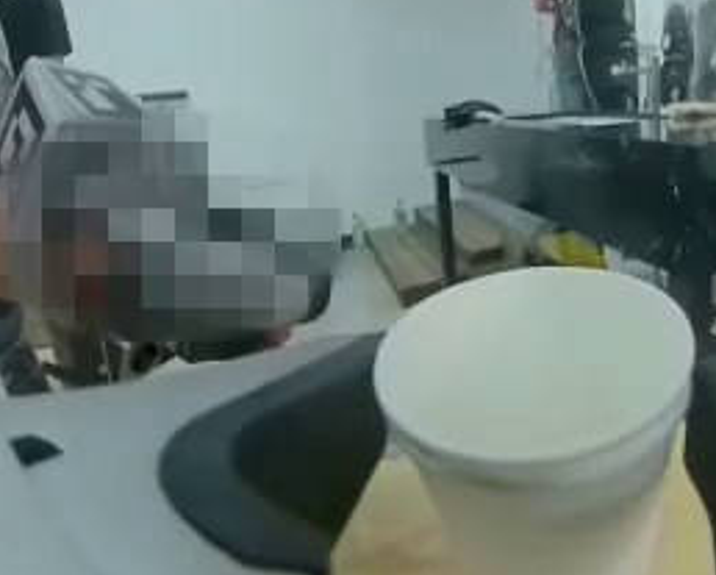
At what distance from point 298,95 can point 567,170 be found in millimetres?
2549

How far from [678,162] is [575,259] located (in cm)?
93.2

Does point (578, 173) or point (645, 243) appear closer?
point (645, 243)

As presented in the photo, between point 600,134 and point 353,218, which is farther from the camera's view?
point 353,218

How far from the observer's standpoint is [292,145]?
2798mm

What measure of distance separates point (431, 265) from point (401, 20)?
1.77 m

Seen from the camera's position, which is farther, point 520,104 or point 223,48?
point 520,104

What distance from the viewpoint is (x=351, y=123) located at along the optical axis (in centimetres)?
280.4

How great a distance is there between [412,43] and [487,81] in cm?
66.2

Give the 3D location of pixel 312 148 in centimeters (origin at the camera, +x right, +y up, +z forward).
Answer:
(-33.3, 88.9, 282.1)

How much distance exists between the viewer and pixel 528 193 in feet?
2.04

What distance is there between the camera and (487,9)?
2636 millimetres

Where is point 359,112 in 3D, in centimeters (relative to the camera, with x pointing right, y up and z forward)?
(-3.9, 115.7, 278.6)

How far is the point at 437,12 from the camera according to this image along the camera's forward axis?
2610 mm

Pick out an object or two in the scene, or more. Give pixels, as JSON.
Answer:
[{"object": "white paper cup", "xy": [539, 429]}]

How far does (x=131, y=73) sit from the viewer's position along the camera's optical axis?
8.276 ft

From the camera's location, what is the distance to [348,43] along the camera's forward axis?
2.61 m

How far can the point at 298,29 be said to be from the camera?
100.17 inches
